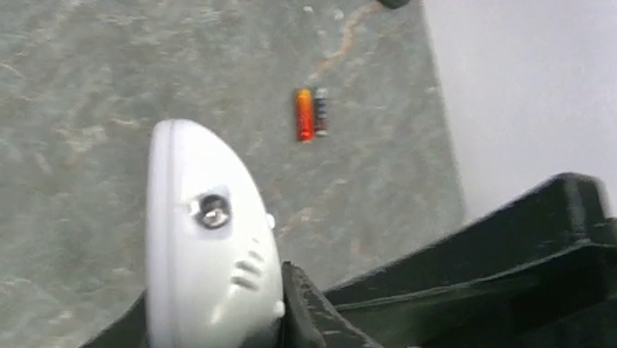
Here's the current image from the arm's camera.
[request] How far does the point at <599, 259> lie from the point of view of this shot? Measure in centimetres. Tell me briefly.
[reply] It's 15.5 cm away.
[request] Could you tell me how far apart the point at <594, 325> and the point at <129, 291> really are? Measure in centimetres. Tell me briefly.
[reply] Around 26.2 cm, point to point.
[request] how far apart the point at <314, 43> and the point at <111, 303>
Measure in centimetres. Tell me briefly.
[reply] About 30.1 cm.
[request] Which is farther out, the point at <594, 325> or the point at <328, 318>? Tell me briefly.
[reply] The point at <594, 325> sits farther back.
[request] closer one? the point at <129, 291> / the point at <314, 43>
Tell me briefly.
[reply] The point at <129, 291> is the nearer one.
